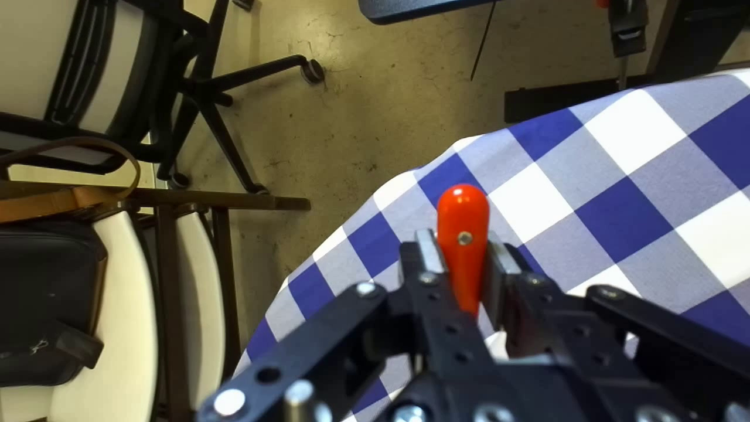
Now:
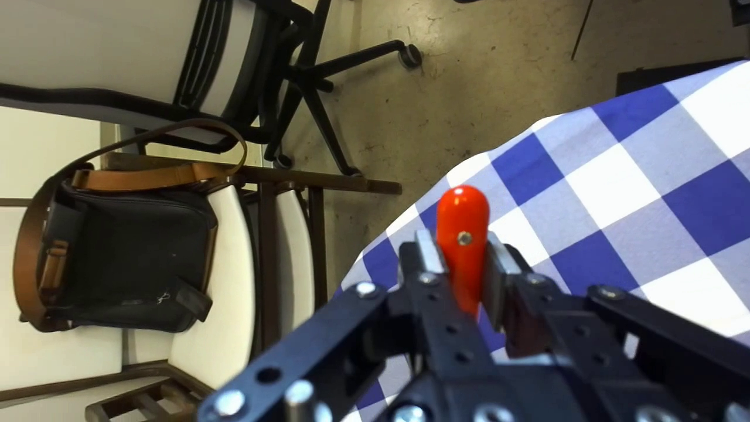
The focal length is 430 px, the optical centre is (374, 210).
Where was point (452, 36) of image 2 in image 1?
[353, 52]
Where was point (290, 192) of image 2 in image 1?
[193, 214]
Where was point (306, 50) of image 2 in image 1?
[202, 62]
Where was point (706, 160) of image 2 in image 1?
[609, 177]
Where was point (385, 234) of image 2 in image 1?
[312, 259]
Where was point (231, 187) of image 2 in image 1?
[123, 213]
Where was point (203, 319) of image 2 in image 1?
[91, 365]
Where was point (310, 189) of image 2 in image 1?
[214, 209]
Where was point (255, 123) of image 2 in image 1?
[146, 140]
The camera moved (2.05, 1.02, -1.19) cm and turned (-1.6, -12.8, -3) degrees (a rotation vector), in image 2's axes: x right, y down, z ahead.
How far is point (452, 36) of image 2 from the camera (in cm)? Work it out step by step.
Match in image 1: (353, 52)
Lens distortion: small
Corrected for the turn = (353, 52) rotated by (1.6, 12.8, 3) degrees = (459, 37)
Disparity in x = 459 - 452 = 7 px, too small to triangulate
Estimated depth ≈ 132.9 cm
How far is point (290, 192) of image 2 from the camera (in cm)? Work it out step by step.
Match in image 1: (193, 214)
Lens distortion: small
Corrected for the turn = (193, 214) rotated by (1.6, 12.8, 3) degrees = (298, 196)
Disparity in x = 298 - 290 = 8 px, too small to triangulate
Estimated depth ≈ 105.4 cm
